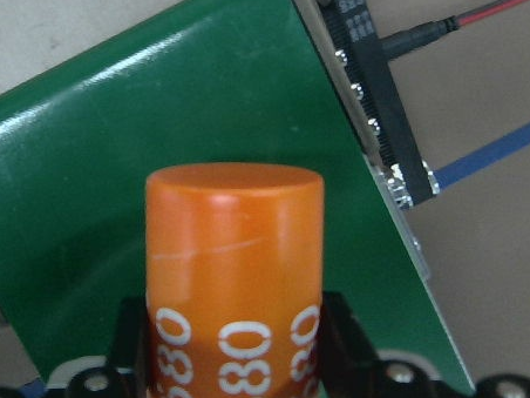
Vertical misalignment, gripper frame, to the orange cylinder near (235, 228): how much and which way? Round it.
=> Just 4 centimetres up.
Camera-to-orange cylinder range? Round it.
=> Estimated at 13 centimetres.
